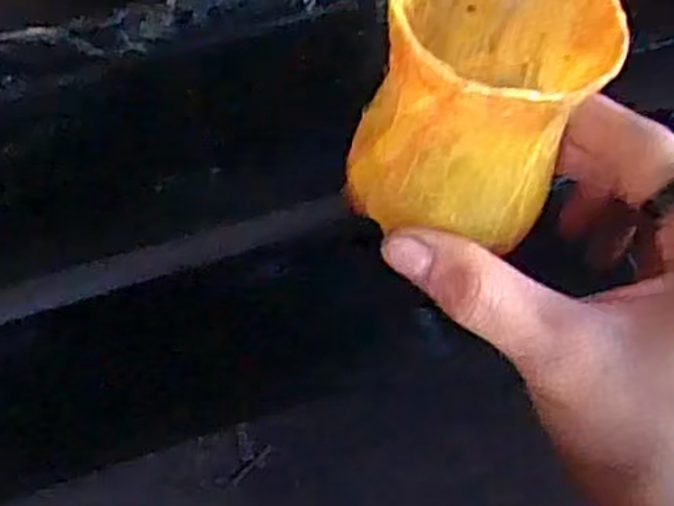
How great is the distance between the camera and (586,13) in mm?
226

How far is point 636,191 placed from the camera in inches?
9.59

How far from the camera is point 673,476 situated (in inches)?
8.85

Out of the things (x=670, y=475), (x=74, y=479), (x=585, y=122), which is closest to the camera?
(x=670, y=475)

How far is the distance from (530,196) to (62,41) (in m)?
0.260

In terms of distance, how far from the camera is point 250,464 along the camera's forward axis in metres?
0.598

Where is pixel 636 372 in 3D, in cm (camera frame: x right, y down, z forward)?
(7.8, 3.1, 22.6)

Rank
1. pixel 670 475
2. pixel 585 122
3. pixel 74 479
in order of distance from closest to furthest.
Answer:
pixel 670 475 → pixel 585 122 → pixel 74 479

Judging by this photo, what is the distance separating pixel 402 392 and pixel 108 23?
1.032 ft

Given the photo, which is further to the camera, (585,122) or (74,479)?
(74,479)

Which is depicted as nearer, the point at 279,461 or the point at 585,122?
the point at 585,122

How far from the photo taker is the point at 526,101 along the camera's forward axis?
0.199m

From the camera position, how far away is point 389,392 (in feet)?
1.957

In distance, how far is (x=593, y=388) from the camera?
22.9 cm

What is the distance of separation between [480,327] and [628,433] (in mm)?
46

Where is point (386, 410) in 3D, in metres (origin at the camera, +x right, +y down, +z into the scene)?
(0.034, 0.109, 0.596)

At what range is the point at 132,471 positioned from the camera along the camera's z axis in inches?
23.50

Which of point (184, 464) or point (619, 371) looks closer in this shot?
point (619, 371)

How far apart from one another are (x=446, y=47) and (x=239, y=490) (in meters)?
0.420

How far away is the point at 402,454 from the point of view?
23.31 inches

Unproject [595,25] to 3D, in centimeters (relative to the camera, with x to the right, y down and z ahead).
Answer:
(6.6, -5.8, 22.3)

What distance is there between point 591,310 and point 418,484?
0.382 metres
